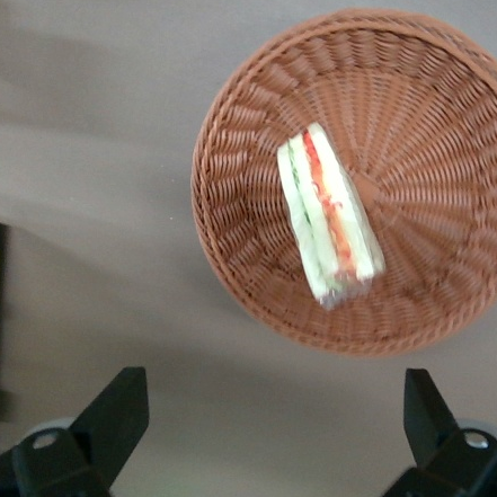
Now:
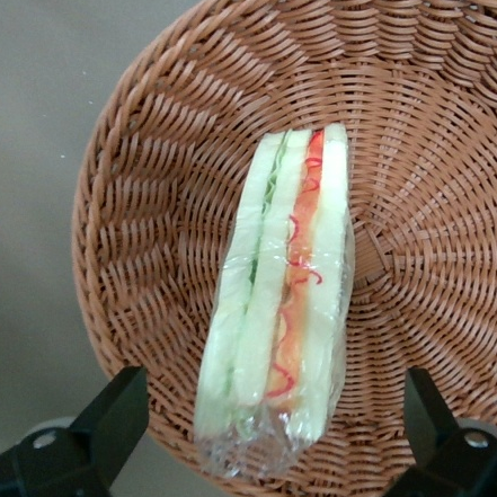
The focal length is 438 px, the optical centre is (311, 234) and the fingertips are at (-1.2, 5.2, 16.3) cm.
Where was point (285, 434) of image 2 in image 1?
[356, 279]
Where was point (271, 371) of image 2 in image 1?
[337, 254]
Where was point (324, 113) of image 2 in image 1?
[303, 120]
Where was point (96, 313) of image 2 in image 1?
[237, 287]
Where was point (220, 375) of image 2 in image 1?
[315, 268]
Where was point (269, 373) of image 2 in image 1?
[337, 256]
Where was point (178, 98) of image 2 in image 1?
[224, 152]
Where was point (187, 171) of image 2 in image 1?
[245, 190]
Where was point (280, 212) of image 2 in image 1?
[306, 183]
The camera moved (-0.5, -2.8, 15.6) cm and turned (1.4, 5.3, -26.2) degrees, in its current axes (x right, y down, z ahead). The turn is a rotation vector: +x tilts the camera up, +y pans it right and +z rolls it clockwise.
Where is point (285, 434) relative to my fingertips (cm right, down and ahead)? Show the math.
Match in image 1: (356, 279)
Lens distortion: small
Corrected for the turn = (356, 279) rotated by (-1.4, -5.3, 26.2) degrees = (290, 296)
Disparity in y = 296 - 434 = -138 px
Pixels from centre = 296 - 234 = 62 px
Depth = (focal length * move down - pixels from centre * move ahead) / disparity = (438 * (-2.8) - 62 * 15.6) / (-138) = (-1226.4 - 967.2) / (-138) = -2193.6 / (-138) = 15.9 cm
Right of the camera = (x - centre x) * depth / focal length = (285 - 311) * 15.9 / 438 = -0.9 cm
Down from the camera = (y - centre y) * depth / focal length = (434 - 234) * 15.9 / 438 = 7.3 cm
Offset = (right, down, depth) - fingertips = (-0.9, 7.3, 15.9) - (-1.2, 5.2, 16.3) = (0.3, 2.1, -0.4) cm
Would closing now pinch that exact spot? no
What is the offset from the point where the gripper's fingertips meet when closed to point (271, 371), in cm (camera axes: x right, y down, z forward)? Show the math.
Match in image 1: (337, 254)
Lens distortion: small
Corrected for the turn = (337, 254) rotated by (-1.4, -5.3, 26.2) degrees = (284, 265)
Disparity in y = 265 - 371 = -106 px
Pixels from centre = 265 - 234 = 31 px
Depth = (focal length * move down - pixels from centre * move ahead) / disparity = (438 * (-2.8) - 31 * 15.6) / (-106) = (-1226.4 - 483.6) / (-106) = -1710 / (-106) = 16.1 cm
Right of the camera = (x - centre x) * depth / focal length = (271 - 311) * 16.1 / 438 = -1.5 cm
Down from the camera = (y - centre y) * depth / focal length = (371 - 234) * 16.1 / 438 = 5.0 cm
Offset = (right, down, depth) - fingertips = (-1.5, 5.0, 16.1) - (-1.2, 5.2, 16.3) = (-0.3, -0.2, -0.2) cm
Would closing now pinch that exact spot? yes
